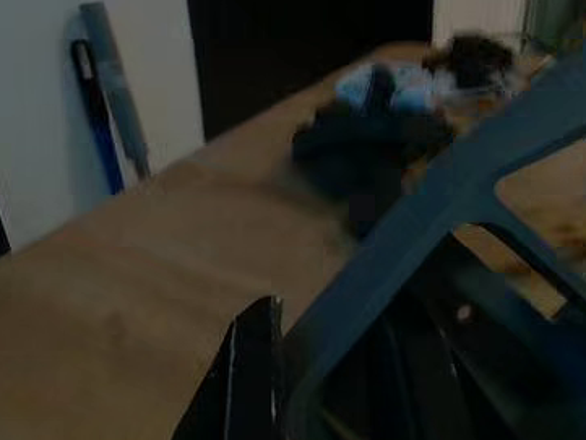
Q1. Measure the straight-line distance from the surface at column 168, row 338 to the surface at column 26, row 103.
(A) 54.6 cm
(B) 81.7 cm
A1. (A)

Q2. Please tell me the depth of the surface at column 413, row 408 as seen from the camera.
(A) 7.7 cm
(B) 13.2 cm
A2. (A)

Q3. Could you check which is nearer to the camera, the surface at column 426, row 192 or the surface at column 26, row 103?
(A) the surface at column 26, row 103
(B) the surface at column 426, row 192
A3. (B)

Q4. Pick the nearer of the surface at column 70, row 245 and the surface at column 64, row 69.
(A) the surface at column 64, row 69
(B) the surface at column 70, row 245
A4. (B)

